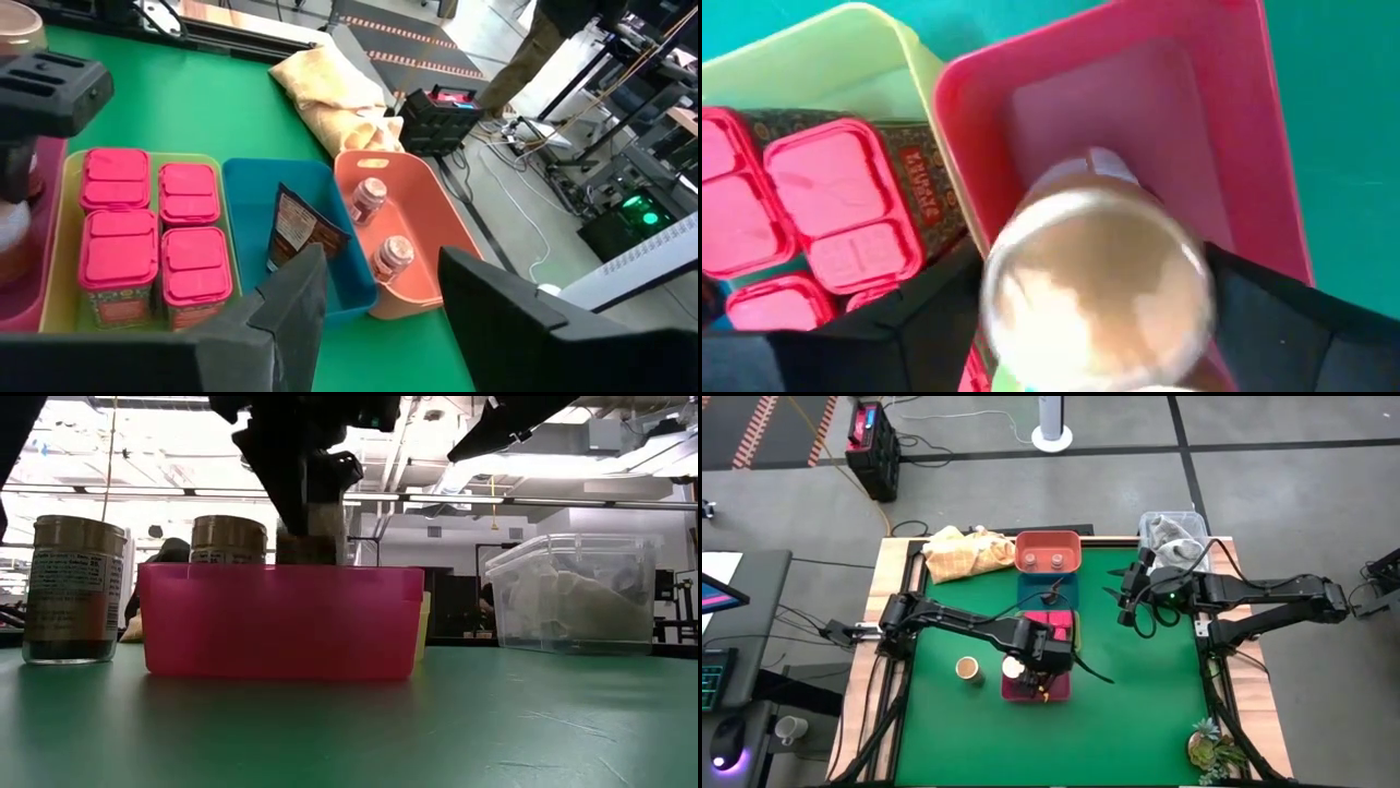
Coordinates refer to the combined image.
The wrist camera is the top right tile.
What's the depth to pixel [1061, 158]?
Looks like 20 cm.

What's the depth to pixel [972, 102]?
Looks like 17 cm.

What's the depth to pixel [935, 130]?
Looks like 14 cm.

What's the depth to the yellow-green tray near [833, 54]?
Looks like 16 cm.

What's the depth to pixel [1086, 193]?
Looks like 8 cm.

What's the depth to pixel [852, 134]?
Looks like 13 cm.

